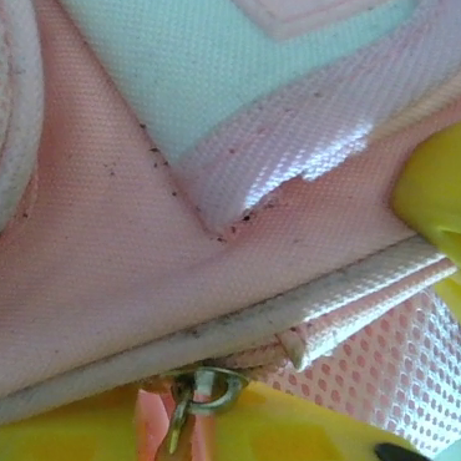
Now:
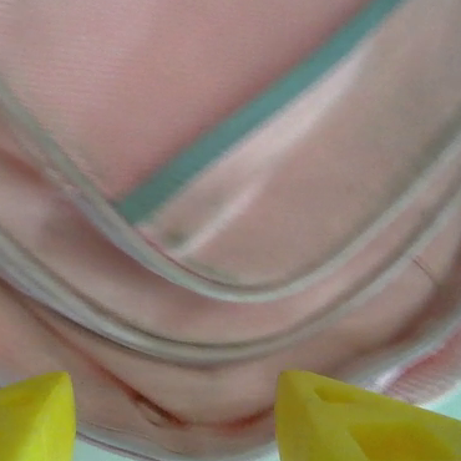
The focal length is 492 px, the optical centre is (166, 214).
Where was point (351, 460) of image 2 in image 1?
on the gripper
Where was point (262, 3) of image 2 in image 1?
out of view
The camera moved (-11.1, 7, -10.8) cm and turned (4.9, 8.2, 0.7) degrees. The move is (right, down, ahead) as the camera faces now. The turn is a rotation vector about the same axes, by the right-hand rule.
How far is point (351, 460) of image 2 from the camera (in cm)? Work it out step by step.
Match in image 1: it moves with the camera, so can't triangulate
Depth by eye ≈ 6.0 cm
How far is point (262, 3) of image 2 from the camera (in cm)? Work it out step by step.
Match in image 1: out of view, so can't triangulate
Depth by eye ≈ 16.3 cm
